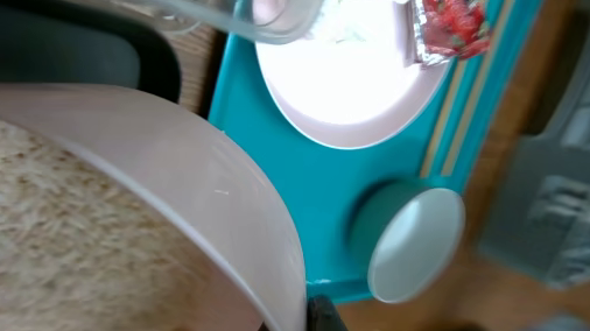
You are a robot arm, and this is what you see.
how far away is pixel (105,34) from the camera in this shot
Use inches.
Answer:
8 in
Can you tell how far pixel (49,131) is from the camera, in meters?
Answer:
0.06 m
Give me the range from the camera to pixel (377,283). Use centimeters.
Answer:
37 cm
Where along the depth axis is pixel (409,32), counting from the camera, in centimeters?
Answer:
29 cm
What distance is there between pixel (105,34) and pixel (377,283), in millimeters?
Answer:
308 mm
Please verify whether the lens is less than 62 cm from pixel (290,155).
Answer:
yes
